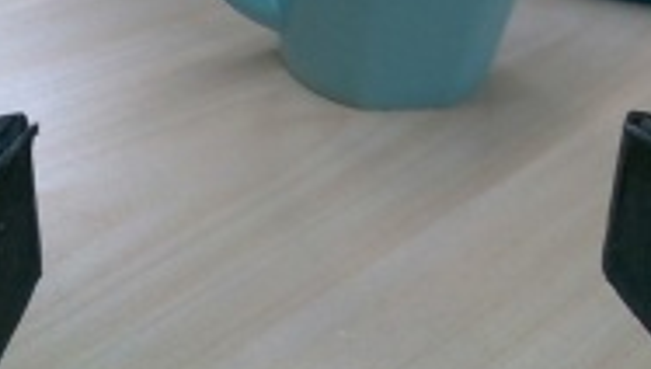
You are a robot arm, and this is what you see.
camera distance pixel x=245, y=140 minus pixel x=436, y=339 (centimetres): 4.8
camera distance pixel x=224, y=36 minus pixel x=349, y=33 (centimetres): 4.5
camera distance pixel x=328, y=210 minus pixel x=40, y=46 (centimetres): -4.9
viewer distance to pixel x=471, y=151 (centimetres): 22.6
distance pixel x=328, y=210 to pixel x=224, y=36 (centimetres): 9.7
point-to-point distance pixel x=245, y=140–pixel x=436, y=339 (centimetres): 8.1
